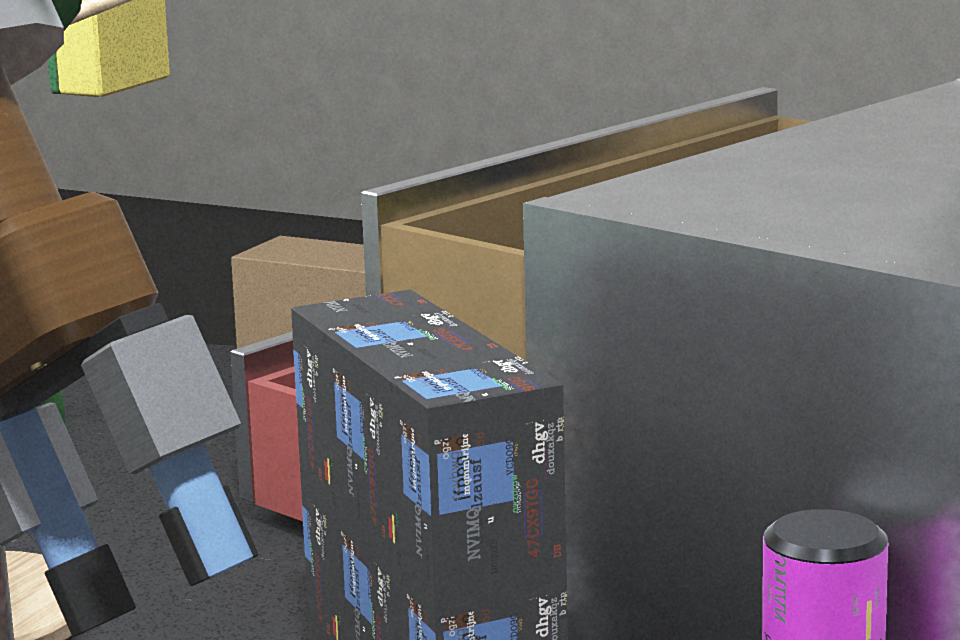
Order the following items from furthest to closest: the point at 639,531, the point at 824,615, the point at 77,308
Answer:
the point at 639,531 > the point at 824,615 > the point at 77,308

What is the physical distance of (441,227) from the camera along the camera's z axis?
117.6 centimetres

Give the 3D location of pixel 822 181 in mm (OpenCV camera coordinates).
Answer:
(171, -69, 1068)

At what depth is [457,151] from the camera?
16.417 feet

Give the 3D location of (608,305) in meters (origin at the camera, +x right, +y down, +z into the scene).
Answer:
(0.061, -0.007, 1.017)

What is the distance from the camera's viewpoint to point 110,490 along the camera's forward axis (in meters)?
1.36

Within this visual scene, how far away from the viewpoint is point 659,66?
15.443 feet

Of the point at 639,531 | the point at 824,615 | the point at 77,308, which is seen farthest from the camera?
the point at 639,531

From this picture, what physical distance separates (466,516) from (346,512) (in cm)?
10.6

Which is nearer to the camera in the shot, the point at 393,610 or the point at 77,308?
the point at 77,308

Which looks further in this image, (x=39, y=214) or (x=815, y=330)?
(x=815, y=330)

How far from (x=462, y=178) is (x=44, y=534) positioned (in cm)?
57.1

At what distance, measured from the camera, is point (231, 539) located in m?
0.60

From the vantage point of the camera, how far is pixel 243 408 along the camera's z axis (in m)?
1.27

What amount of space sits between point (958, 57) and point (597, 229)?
11.613 feet

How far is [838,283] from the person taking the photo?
0.92m

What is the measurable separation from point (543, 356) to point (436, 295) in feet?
0.34

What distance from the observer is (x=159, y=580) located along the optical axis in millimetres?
1222

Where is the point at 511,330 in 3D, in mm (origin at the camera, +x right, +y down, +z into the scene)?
(16, 5, 1103)

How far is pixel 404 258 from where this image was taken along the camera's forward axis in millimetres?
1146

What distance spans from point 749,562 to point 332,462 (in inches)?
7.81

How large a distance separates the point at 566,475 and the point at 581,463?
13 millimetres
